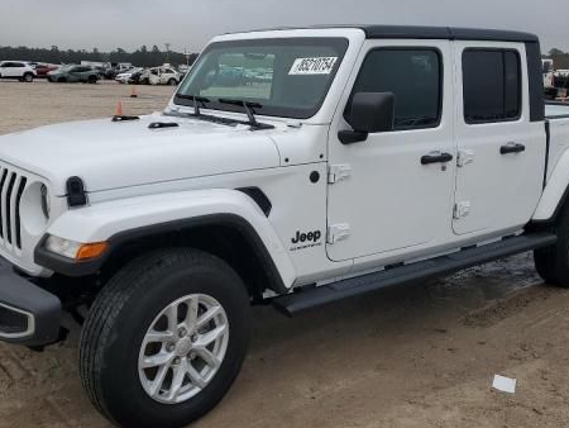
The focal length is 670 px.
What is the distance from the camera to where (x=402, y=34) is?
4107mm

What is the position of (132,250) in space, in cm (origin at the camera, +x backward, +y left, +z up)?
(-334, 76, -18)

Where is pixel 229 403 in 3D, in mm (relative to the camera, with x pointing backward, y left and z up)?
(-3689, 303, -1039)

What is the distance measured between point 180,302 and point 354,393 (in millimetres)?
1260

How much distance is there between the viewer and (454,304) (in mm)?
5316

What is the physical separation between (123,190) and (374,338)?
2265mm

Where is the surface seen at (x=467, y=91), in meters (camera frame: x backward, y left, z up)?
(-4.51, -1.21, 0.81)

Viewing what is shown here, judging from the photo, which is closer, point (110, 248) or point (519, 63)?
point (110, 248)

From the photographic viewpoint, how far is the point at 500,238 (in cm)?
508

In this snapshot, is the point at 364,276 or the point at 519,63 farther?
the point at 519,63

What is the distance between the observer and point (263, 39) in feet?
14.6

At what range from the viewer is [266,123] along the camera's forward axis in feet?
12.7

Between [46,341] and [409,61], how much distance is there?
267cm

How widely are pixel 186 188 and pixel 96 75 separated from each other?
150ft

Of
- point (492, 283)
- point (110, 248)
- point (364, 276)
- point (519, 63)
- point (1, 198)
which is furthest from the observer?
point (492, 283)

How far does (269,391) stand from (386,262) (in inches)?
42.3

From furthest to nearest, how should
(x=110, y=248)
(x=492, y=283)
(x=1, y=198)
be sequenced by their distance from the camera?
1. (x=492, y=283)
2. (x=1, y=198)
3. (x=110, y=248)

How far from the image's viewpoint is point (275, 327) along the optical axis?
4.76 metres

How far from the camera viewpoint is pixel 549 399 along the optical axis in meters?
3.86

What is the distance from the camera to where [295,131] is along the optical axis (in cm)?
371

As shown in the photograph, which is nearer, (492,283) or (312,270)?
(312,270)

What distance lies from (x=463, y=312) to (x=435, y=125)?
162cm

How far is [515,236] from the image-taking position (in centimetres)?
525
